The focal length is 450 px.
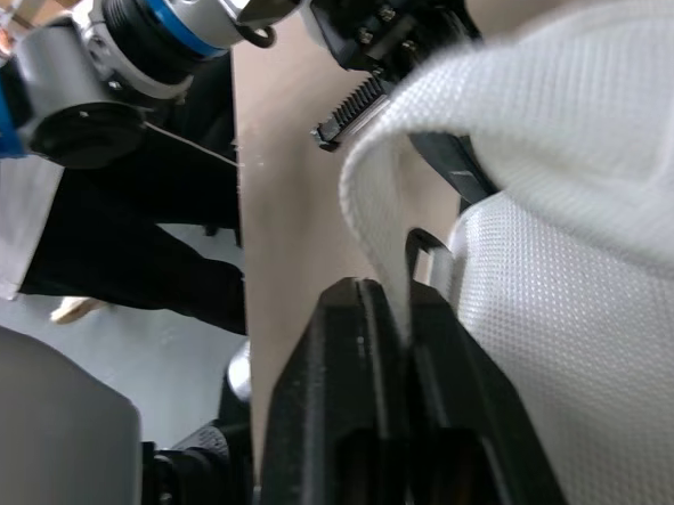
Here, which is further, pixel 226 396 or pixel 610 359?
pixel 226 396

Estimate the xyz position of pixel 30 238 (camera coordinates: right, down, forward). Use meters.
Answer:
(-0.431, -0.019, 0.618)

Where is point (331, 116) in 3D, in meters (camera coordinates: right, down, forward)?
(-0.003, -0.062, 0.201)

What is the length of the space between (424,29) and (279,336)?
0.154 metres

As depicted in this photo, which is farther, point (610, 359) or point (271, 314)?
point (271, 314)

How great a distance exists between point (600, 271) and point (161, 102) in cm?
25.4

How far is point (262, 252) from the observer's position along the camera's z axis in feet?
0.858

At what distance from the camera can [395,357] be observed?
6.4 cm

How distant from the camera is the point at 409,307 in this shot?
71mm

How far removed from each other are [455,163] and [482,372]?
0.098 m

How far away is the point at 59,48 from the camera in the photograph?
238 millimetres

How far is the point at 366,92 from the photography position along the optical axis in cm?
19.0

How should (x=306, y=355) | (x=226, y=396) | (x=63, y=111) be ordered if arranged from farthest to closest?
(x=226, y=396) → (x=63, y=111) → (x=306, y=355)

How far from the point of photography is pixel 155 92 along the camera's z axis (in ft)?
0.820

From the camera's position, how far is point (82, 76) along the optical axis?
239 millimetres

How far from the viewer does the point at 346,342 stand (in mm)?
65

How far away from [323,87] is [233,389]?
0.835 feet
